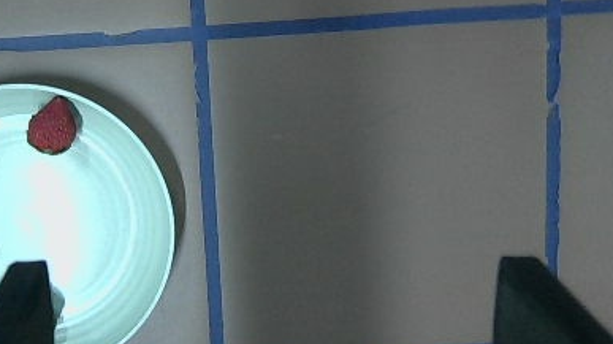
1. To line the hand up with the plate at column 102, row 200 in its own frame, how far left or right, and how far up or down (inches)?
Left: 3.8 inches and down: 3.8 inches
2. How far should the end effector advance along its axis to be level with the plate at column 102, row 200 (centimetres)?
32.7 centimetres
